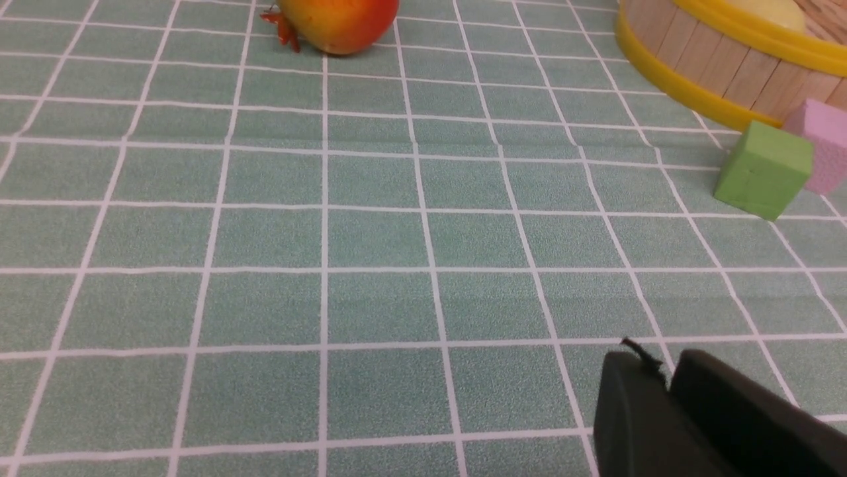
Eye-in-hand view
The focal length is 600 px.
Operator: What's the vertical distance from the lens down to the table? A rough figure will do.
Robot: About 0.20 metres.
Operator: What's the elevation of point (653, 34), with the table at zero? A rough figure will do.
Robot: About 0.03 metres.
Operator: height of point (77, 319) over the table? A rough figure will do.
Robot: About 0.00 metres.
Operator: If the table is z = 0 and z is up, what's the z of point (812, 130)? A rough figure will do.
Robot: About 0.04 metres.
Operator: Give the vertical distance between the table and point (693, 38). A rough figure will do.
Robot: About 0.04 metres.
